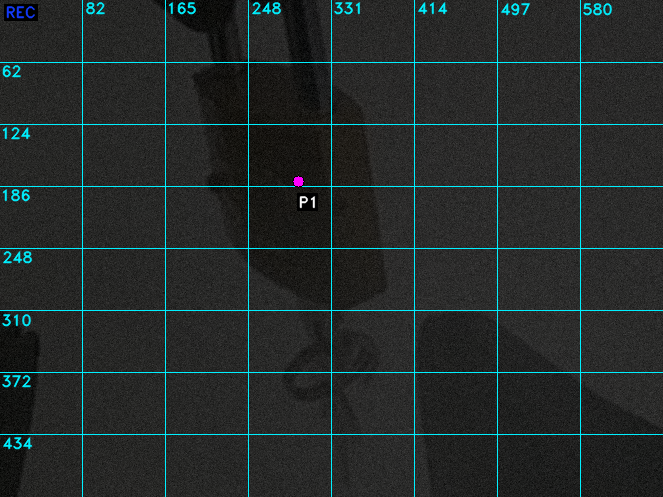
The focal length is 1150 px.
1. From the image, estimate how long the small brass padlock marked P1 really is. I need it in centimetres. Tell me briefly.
About 3.1 centimetres.
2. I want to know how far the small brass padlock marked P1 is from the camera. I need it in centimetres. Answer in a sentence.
I'd estimate 14.1 centimetres.
